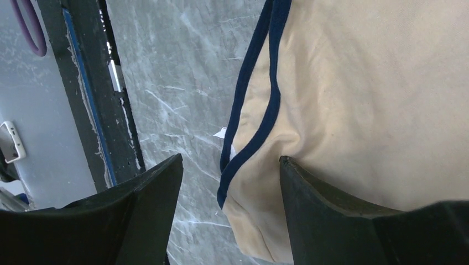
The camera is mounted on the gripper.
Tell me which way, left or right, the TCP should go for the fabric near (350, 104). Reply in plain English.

Going by the photo, right.

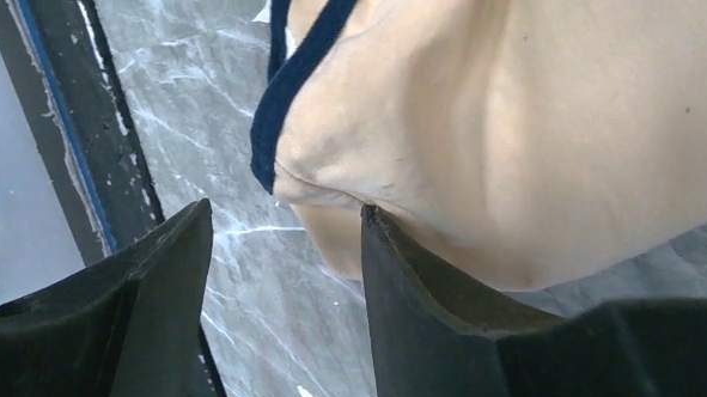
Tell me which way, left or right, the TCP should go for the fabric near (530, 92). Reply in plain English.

Going by the photo, right.

